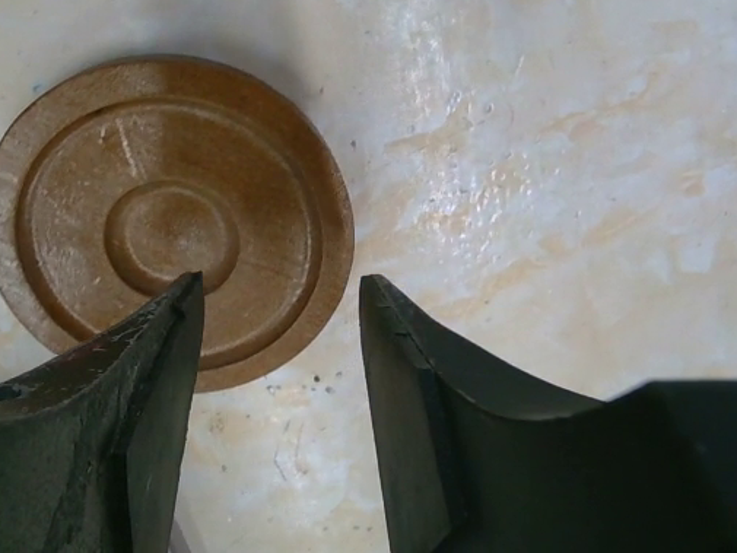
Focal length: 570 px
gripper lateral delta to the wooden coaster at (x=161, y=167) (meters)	left 0.03
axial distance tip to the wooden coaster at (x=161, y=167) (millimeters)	33
